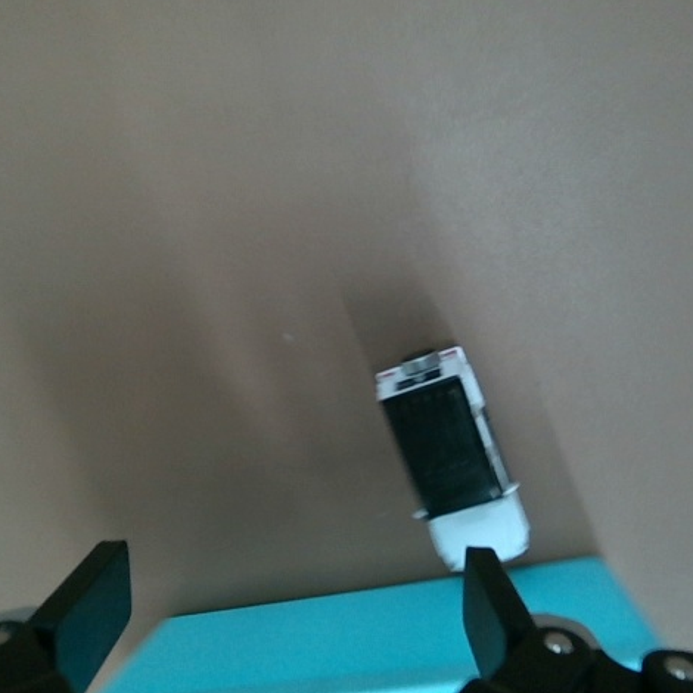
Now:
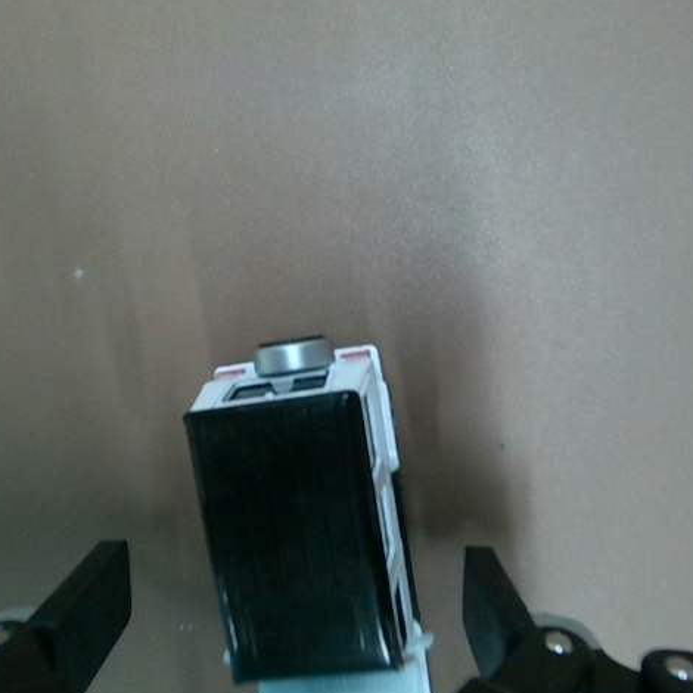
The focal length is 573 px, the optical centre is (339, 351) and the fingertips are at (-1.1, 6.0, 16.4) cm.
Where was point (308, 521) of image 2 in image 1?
[448, 435]
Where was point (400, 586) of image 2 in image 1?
[496, 462]
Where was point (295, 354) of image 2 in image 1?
[422, 362]
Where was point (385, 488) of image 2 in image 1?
[479, 416]
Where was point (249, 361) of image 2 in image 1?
[396, 367]
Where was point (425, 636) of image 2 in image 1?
[515, 483]
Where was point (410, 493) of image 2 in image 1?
[492, 415]
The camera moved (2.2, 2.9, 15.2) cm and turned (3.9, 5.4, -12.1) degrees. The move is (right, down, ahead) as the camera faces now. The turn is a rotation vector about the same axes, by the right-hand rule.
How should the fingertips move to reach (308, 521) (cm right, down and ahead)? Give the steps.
Same point in image 1: (448, 435)
Lens distortion: small
With the camera's turn undone = (448, 435) rotated by (-3.9, -5.4, 12.1) degrees = (370, 489)
Shift in x = 370 - 308 = 62 px
Pixels from centre = 370 - 339 = 31 px
Depth = (focal length * move right - pixels from centre * move ahead) / shift = (573 * 2.2 - 31 * 15.2) / 62 = (1260.6 - 471.2) / 62 = 789.4 / 62 = 12.7 cm
Right of the camera = (x - centre x) * depth / focal length = (308 - 339) * 12.7 / 573 = -0.7 cm
Down from the camera = (y - centre y) * depth / focal length = (521 - 351) * 12.7 / 573 = 3.8 cm
From the fingertips = (right, down, depth) - fingertips = (-0.7, 3.8, 12.7) - (-1.1, 6.0, 16.4) = (0.4, -2.2, -3.7) cm
Between the fingers? no
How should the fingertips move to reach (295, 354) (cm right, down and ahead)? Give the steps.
Same point in image 1: (422, 362)
Lens distortion: small
With the camera's turn undone = (422, 362) rotated by (-3.9, -5.4, 12.1) degrees = (360, 412)
Shift in x = 360 - 295 = 65 px
Pixels from centre = 360 - 339 = 21 px
Depth = (focal length * move right - pixels from centre * move ahead) / shift = (573 * 2.2 - 21 * 15.2) / 65 = (1260.6 - 319.2) / 65 = 941.4 / 65 = 14.5 cm
Right of the camera = (x - centre x) * depth / focal length = (295 - 339) * 14.5 / 573 = -1.1 cm
Down from the camera = (y - centre y) * depth / focal length = (354 - 351) * 14.5 / 573 = 0.1 cm
From the fingertips = (right, down, depth) - fingertips = (-1.1, 0.1, 14.5) - (-1.1, 6.0, 16.4) = (0.0, -5.9, -1.9) cm
Between the fingers? no
